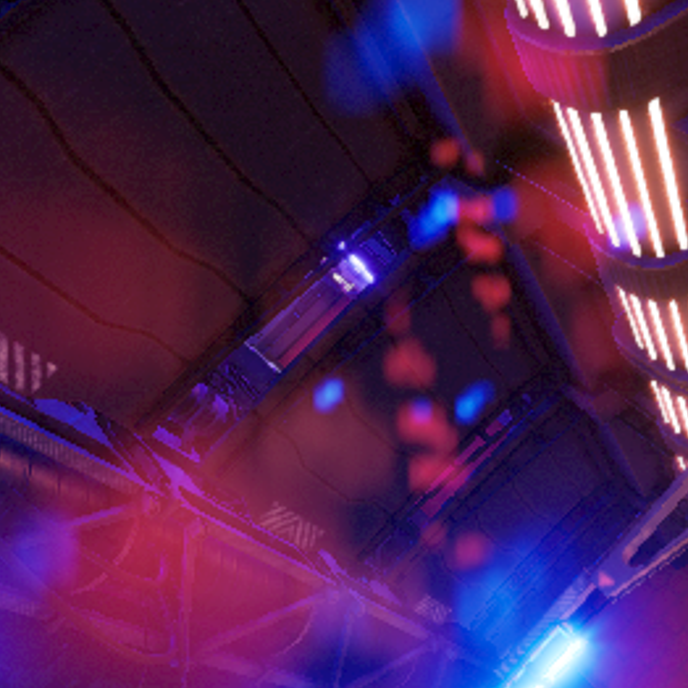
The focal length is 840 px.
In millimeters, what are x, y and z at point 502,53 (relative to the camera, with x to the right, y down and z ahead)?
(1407, -2529, 7106)

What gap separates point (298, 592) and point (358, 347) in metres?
7.42

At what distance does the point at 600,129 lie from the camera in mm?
4261

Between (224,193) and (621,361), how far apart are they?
664 centimetres

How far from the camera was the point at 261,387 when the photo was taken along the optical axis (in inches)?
717

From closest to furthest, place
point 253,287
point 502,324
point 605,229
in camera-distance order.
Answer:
point 605,229, point 253,287, point 502,324

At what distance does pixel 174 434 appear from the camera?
1754cm

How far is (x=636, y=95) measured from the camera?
153 inches

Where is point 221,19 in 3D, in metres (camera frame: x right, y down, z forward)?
(-0.92, -2.59, 6.80)

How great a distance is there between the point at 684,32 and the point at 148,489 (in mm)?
9191

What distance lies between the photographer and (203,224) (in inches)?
309

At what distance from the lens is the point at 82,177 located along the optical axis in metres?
6.97

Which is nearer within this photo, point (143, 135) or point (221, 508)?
point (143, 135)

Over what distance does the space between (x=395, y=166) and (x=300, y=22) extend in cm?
195

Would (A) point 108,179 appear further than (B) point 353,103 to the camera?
No

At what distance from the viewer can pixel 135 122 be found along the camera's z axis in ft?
22.8

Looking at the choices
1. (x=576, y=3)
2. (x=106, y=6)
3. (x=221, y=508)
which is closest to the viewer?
(x=576, y=3)

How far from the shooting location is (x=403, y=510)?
41.3 ft

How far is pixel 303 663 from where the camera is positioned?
17796 millimetres

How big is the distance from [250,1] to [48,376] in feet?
11.9

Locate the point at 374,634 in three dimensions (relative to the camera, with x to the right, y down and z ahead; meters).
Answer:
(0.75, 6.11, 18.02)

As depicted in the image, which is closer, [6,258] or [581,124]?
[581,124]

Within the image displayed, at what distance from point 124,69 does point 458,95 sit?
2.79 meters
